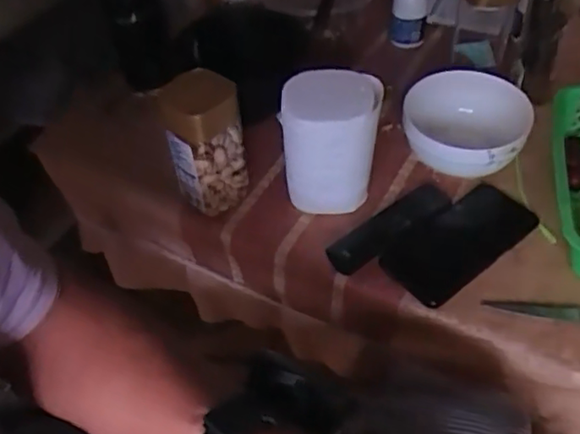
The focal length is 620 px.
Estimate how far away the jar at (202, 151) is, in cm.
63.8
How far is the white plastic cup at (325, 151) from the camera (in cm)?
64.4
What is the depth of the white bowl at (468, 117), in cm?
69.0
